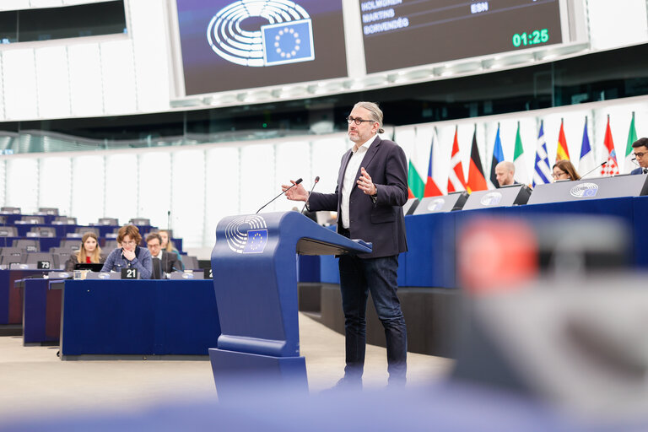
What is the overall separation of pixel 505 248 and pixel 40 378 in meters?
4.21

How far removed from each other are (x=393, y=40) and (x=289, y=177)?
5128mm

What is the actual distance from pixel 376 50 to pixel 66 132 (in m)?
9.76

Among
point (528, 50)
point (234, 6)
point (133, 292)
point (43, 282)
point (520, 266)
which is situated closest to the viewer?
point (520, 266)

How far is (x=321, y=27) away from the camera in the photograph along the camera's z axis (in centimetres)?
1328

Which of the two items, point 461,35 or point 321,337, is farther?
point 461,35

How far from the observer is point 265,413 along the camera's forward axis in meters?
0.85

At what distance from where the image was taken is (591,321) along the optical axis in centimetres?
82

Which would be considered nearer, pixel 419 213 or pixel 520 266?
pixel 520 266

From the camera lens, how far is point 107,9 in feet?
60.2

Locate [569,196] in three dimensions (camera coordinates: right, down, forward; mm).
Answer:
(1564, -127, 4375)

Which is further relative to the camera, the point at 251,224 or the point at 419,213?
the point at 419,213

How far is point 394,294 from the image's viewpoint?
3041 mm

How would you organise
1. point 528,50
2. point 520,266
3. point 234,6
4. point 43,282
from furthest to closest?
point 234,6 → point 528,50 → point 43,282 → point 520,266

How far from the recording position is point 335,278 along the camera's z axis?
7215mm

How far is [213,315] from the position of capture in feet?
17.6

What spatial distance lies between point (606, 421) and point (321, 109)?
48.9ft

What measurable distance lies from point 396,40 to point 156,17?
8.11 meters

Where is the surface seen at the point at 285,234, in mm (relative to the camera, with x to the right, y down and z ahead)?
(-137, 65, 2447)

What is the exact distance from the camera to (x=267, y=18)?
1380 centimetres

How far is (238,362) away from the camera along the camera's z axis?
2.56 meters

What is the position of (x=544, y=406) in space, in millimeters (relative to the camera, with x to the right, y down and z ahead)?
(260, 225, 809)

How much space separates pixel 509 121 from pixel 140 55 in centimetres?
1023
